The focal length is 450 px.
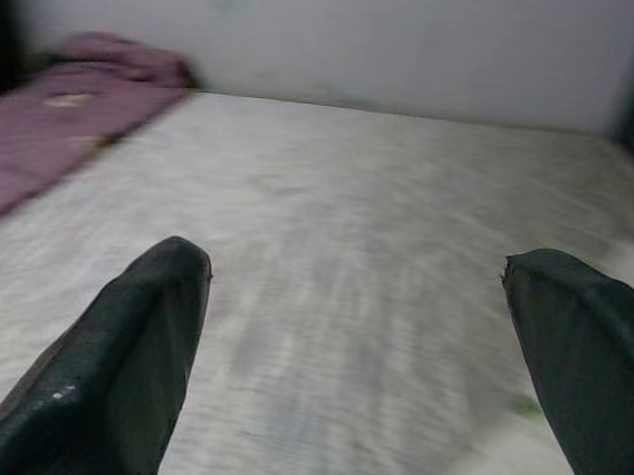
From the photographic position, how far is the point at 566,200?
0.937 metres

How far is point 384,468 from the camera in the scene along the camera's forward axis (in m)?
0.459

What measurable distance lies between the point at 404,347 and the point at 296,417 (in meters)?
0.174

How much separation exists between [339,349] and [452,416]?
0.515ft

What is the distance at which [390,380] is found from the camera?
549 mm

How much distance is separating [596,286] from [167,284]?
72mm

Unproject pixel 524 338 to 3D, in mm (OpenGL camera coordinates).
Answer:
(45, -22, -97)

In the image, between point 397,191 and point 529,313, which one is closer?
point 529,313

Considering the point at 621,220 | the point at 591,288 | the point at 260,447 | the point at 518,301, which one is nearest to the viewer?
the point at 591,288

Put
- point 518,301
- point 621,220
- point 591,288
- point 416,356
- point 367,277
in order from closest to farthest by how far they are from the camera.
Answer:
point 591,288, point 518,301, point 416,356, point 367,277, point 621,220

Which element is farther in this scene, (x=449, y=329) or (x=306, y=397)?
(x=449, y=329)

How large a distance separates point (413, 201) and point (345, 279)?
0.287m

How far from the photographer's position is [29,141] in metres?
1.009

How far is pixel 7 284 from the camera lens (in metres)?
0.673

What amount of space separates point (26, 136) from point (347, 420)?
3.142 ft

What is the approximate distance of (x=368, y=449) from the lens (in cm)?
47.5

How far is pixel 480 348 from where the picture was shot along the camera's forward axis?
0.598 metres

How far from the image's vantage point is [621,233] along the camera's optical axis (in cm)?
84.5

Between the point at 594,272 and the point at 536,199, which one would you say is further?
the point at 536,199

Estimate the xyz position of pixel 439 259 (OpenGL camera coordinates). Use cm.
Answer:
(20.3, -3.7, -75.6)

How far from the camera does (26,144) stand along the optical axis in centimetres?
99.4

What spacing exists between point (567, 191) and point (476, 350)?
0.555 meters

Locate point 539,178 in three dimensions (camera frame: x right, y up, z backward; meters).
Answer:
(0.495, 0.130, -1.008)
